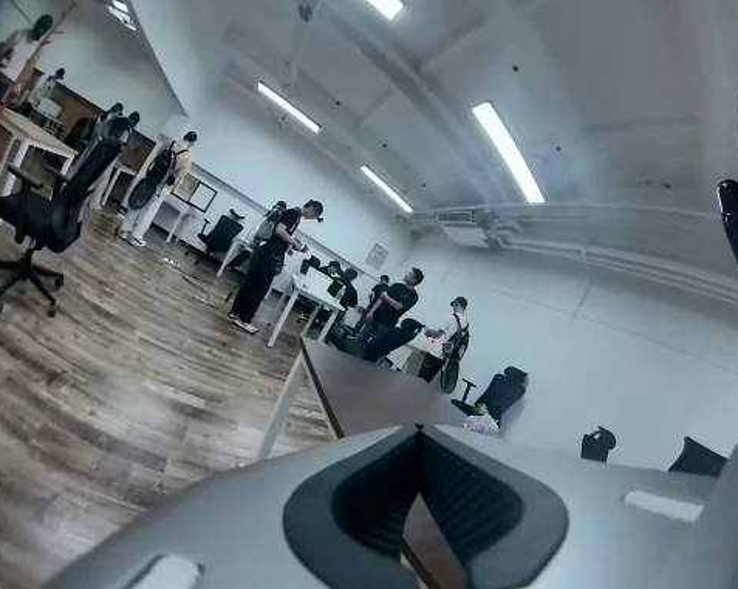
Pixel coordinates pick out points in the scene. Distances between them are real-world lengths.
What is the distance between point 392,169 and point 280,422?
14.387 ft

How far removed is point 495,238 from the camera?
3.293 metres

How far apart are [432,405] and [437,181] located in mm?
4040

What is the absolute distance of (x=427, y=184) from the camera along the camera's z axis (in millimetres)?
4198

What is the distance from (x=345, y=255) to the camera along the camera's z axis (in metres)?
5.411

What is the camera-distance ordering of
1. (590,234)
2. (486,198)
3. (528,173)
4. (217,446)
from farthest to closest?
(486,198) → (590,234) → (528,173) → (217,446)

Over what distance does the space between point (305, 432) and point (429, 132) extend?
12.678ft

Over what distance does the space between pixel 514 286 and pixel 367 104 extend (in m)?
3.646

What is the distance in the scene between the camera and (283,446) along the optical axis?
129.8cm

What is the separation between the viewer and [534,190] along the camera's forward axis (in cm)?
191.8

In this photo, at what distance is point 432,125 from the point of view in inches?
102.52

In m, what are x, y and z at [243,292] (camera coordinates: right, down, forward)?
(-1.521, -0.032, 2.761)

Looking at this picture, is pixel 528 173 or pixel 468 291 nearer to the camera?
pixel 528 173

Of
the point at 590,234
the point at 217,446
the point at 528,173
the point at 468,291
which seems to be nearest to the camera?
the point at 217,446

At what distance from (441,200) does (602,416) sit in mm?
4431

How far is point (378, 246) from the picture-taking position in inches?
222.29

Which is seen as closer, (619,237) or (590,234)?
(619,237)

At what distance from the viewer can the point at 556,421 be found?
1.835m

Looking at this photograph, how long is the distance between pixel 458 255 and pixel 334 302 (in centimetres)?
297.2

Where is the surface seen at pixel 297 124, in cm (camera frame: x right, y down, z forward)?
(-149.9, -331.7, 410.0)

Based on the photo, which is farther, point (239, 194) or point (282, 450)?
point (239, 194)

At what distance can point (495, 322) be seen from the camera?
312.6 centimetres

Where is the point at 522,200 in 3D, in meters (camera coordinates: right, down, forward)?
(2.263, -1.502, 2.956)
